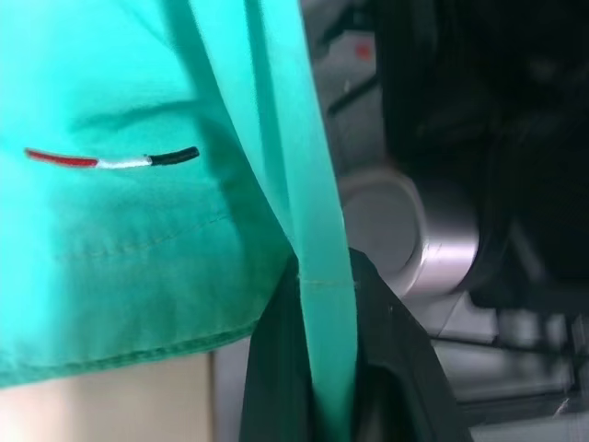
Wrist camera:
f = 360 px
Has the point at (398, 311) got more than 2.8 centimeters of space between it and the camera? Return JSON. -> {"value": true}
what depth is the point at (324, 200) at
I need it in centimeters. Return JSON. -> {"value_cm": 6}
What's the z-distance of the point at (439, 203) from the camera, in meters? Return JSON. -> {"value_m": 0.24}
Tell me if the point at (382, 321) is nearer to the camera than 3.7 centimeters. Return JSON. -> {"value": false}
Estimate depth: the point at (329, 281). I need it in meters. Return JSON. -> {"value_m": 0.06}
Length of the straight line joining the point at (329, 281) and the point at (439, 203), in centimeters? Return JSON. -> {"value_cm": 21}
